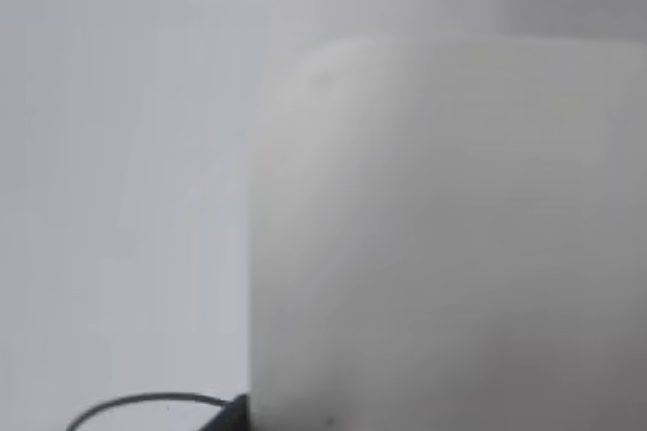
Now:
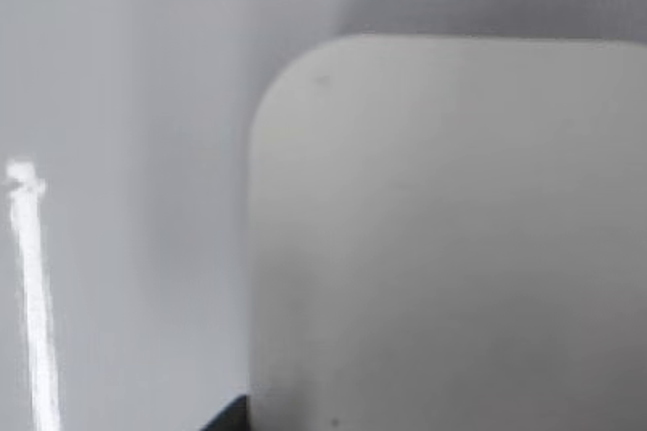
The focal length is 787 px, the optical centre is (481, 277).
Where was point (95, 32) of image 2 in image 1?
[462, 12]
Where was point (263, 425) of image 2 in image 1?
on the gripper
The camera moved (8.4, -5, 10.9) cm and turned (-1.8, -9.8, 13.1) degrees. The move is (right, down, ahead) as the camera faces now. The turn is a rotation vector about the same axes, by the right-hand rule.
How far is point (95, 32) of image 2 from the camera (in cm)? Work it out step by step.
Match in image 1: (462, 12)
Lens distortion: small
Corrected for the turn = (462, 12) rotated by (1.8, 9.8, -13.1) degrees = (533, -21)
Shift in x = 533 − 95 = 438 px
Pixels from centre = 533 − 481 = 52 px
Depth = (focal length × move right − pixels from centre × move ahead) / shift = (787 × 8.4 − 52 × 10.9) / 438 = (6610.8 − 566.8) / 438 = 6044 / 438 = 13.8 cm
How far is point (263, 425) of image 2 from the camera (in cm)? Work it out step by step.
Match in image 1: it moves with the camera, so can't triangulate
Depth by eye ≈ 10.2 cm
